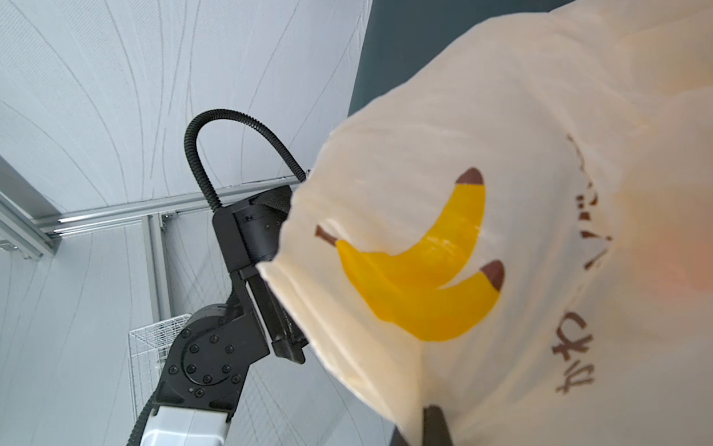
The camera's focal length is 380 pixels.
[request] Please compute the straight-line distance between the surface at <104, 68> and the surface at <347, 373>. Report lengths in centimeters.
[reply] About 62.7 cm.
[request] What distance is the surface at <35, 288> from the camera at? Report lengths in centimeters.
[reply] About 80.3 cm.
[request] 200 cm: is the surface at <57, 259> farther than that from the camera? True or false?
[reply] False.
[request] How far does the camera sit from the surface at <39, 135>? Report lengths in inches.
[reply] About 25.8 in.
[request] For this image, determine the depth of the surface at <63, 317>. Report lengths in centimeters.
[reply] About 78.9 cm.
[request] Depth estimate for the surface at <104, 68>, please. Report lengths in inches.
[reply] About 22.7 in.
